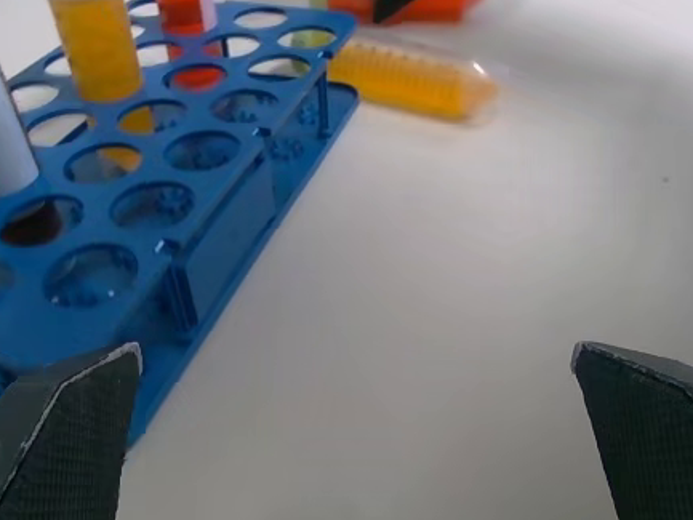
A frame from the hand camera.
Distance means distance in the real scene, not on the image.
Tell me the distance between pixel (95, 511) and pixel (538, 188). 24.4 cm.
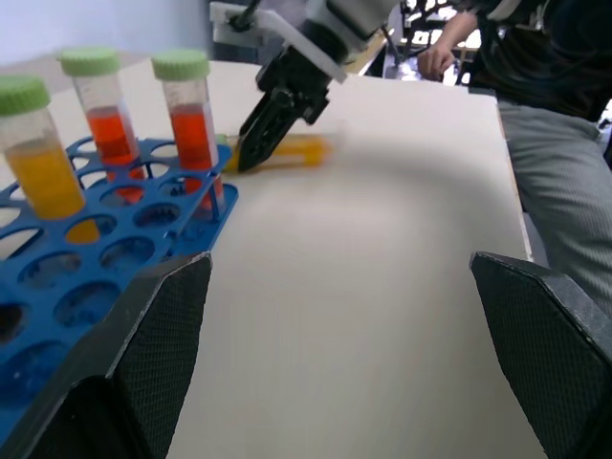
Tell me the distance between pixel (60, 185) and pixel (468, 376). 24.1 cm.
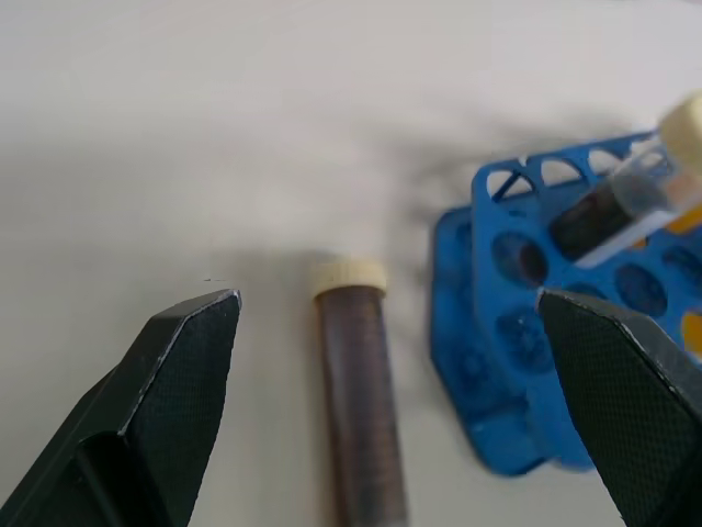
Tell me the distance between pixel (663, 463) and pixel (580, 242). 13.5 cm.
